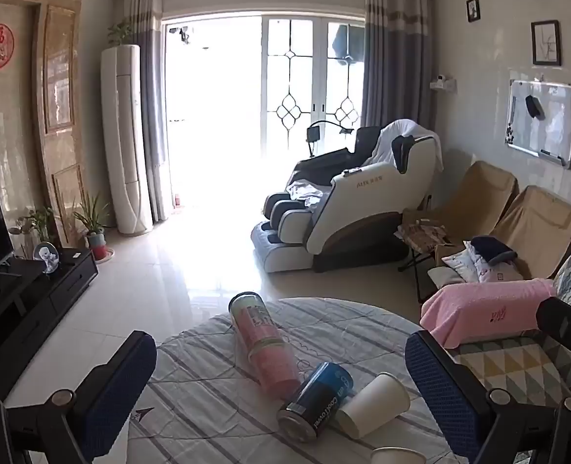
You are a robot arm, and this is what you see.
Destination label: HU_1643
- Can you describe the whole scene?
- A table with a patterned, light-coloured cover holds a few cylindrical items, including a blue and dark can, with black gripper parts at the lower edges of the view. Behind it is a living room with a shiny pale floor, a large white and black reclining chair, and brown folding-style chairs along the right wall. Strong daylight comes through tall glass doors framed by grey curtains, and a low black cabinet and potted plants are on the left.
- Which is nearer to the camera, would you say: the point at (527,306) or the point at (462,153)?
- The point at (527,306).
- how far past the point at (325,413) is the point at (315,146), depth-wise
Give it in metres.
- 2.05 m.
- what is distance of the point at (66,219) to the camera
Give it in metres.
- 1.85 m.
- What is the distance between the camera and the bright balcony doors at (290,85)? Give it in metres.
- 2.68 m.
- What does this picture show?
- It shows a bright living room seen from a robot's or gripper's camera, with cans and a cup on a table in front and a large reclining chair behind.
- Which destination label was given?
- The destination label is HU_1643.
